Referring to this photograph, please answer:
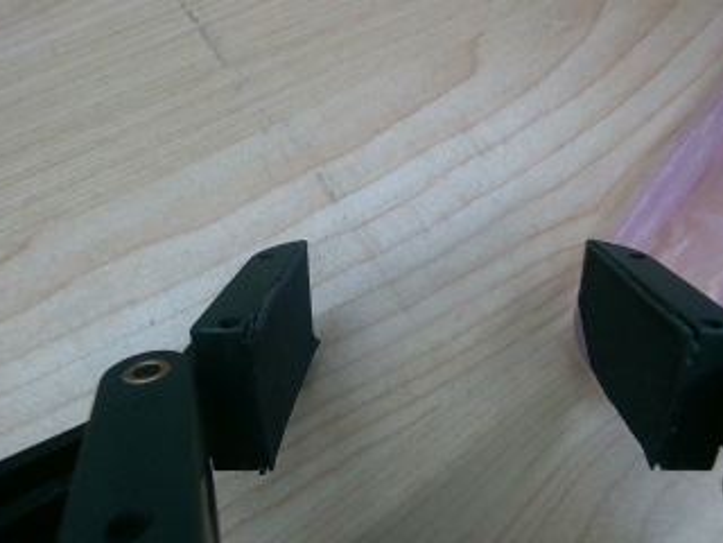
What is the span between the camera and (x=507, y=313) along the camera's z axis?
11.0 cm

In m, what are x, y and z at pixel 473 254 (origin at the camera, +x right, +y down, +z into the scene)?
(0.027, -0.004, 0.117)

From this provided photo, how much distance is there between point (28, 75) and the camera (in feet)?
0.487

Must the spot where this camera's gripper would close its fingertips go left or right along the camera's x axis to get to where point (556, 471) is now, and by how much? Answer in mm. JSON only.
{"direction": "right", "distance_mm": 19}

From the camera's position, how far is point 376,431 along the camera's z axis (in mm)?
101

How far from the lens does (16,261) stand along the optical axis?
12.3 cm

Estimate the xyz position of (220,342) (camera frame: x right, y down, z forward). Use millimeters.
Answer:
(-19, 10, 69)

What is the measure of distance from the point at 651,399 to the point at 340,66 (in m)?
0.120

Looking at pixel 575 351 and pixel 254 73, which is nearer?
pixel 575 351

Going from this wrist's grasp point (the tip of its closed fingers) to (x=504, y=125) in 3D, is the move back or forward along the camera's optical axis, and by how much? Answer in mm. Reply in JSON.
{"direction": "forward", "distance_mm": 22}

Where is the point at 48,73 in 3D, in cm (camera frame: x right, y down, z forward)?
(-9.0, -5.7, 14.9)

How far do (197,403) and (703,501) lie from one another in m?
0.098

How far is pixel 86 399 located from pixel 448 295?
0.081 m

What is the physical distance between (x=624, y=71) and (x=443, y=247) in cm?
8.3

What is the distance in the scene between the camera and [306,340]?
0.106 metres

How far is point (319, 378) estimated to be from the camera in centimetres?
10.7

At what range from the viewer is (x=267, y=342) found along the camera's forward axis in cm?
7.4

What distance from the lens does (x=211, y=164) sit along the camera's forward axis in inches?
5.20

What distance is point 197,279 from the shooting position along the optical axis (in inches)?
4.66

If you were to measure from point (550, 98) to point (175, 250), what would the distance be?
10.9 centimetres

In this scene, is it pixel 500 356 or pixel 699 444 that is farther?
pixel 500 356

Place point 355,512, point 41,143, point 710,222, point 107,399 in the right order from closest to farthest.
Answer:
point 107,399 → point 355,512 → point 710,222 → point 41,143

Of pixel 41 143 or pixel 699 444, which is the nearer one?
pixel 699 444

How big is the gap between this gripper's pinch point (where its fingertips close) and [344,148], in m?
0.051

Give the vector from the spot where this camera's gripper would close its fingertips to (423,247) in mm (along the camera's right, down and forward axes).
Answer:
(-5, -12, 8)

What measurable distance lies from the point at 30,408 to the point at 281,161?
0.078 m

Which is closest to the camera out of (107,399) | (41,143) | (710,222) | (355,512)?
(107,399)
